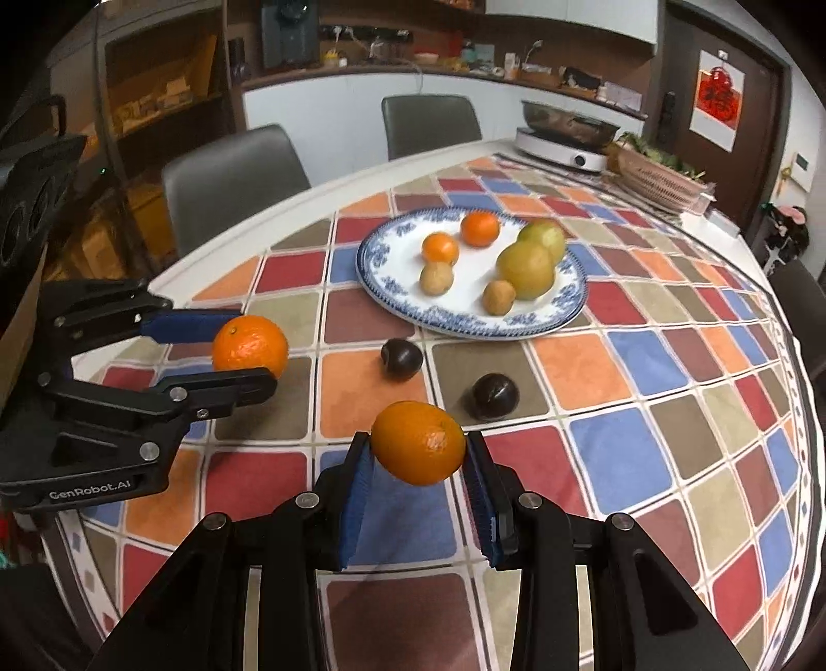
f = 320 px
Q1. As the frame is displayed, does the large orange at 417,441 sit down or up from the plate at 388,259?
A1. down

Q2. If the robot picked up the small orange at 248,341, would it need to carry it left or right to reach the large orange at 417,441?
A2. right

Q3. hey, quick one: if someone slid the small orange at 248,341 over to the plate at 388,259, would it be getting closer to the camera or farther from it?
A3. farther

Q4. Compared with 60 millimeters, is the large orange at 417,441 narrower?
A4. Yes

